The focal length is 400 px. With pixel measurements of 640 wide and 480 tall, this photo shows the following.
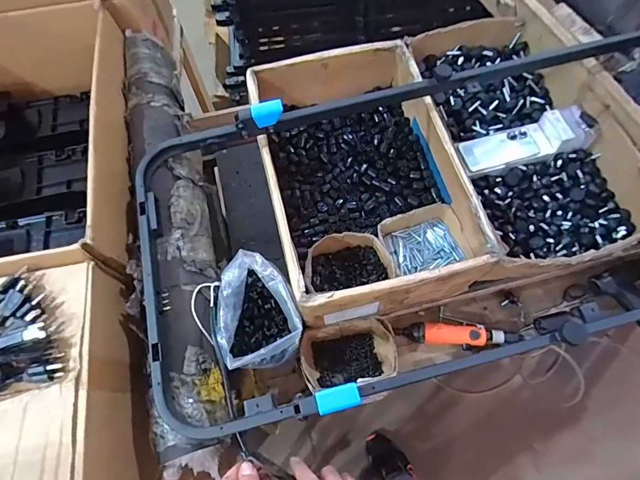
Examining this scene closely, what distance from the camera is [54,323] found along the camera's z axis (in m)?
0.57

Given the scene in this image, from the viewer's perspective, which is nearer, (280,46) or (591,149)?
(591,149)

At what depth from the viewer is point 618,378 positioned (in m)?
1.18

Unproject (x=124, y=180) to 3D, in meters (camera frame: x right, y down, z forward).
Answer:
(-0.367, -0.111, 0.747)

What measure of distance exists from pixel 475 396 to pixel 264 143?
1077 millimetres

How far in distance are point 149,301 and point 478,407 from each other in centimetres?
113.8

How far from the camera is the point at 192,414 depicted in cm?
56.0

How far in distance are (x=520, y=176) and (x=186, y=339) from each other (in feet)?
2.39

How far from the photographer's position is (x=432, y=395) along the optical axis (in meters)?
1.33

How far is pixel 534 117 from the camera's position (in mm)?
900

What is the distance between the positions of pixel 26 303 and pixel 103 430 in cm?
21.1

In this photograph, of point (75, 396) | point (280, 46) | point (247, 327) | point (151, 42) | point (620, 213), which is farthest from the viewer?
point (280, 46)

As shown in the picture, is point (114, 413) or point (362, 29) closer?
point (114, 413)

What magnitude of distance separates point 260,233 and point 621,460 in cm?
127.5

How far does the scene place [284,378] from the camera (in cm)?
78.0

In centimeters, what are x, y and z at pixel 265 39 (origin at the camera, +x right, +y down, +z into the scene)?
(-26.2, -96.4, 190.8)

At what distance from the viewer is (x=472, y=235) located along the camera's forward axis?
0.72 meters

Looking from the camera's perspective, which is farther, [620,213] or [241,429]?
[620,213]

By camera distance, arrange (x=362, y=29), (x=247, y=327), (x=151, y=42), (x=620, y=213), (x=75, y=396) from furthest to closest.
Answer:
(x=362, y=29), (x=151, y=42), (x=620, y=213), (x=247, y=327), (x=75, y=396)

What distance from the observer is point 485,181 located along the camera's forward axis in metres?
0.83

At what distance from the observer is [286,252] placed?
660 millimetres

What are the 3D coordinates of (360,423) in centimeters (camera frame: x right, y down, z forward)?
(13.8, 61.5, 133.6)

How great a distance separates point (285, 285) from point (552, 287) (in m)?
0.58
